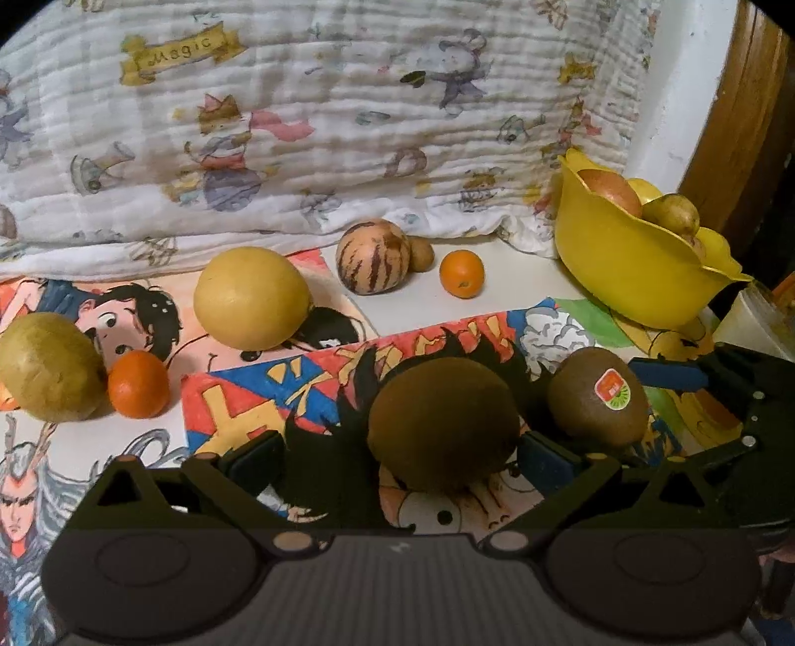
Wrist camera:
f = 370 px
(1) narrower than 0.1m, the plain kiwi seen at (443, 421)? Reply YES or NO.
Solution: YES.
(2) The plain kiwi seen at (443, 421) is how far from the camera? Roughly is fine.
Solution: 14cm.
